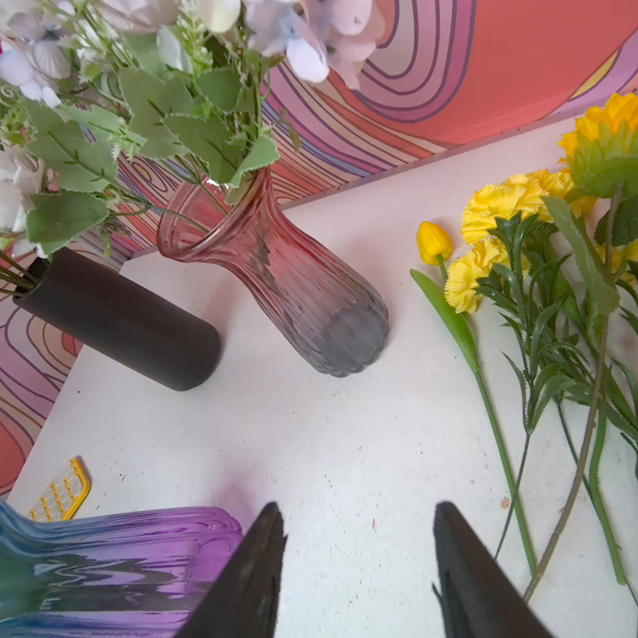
(1) Right or left: which way to slide the gripper toward the purple vase at (96,557)?
Solution: left
(2) Which direction and how far sideways to align the fingertips with the yellow flowers at (498,204)?
Solution: 114 millimeters right
(3) State the up/down offset of the purple vase at (96,557) from the gripper's pointing line in the end effector's frame.
Solution: 169 millimeters down
(4) Looking through the gripper camera, what's the vertical distance between the gripper's aim line and the yellow flowers at (498,204)?
Solution: 34 millimeters up
